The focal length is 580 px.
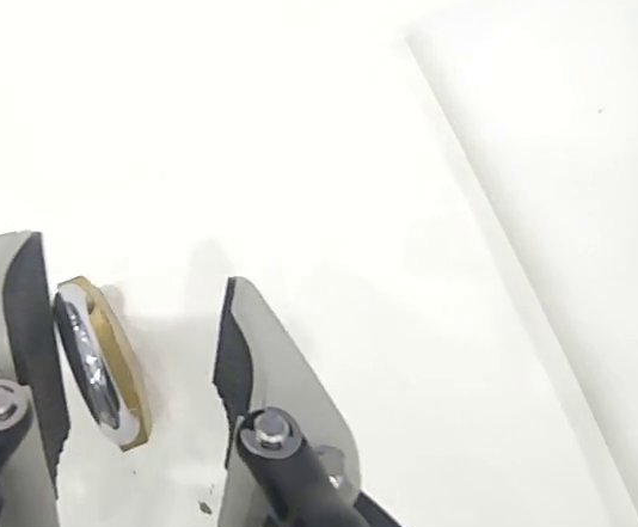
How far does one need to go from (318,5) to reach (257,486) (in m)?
0.158

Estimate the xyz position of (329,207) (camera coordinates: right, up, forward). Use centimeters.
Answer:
(0.3, 1.7, 18.3)

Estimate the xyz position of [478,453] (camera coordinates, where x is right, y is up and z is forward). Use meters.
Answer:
(0.045, -0.055, 0.181)

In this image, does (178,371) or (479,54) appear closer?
(178,371)

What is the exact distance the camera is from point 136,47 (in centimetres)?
18.0

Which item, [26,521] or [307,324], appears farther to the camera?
[307,324]

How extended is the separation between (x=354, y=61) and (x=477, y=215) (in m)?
0.060

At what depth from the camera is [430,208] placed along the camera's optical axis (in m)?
0.188

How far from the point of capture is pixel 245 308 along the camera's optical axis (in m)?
0.116

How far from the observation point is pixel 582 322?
0.628ft

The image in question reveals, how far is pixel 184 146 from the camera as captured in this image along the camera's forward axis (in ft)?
0.583

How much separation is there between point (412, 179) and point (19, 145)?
12.3cm

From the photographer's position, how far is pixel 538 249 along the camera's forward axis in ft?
0.630

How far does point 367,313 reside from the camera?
181 mm

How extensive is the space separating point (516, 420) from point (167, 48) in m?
0.155

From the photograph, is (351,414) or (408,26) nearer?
(351,414)

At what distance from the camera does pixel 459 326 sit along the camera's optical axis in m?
0.185
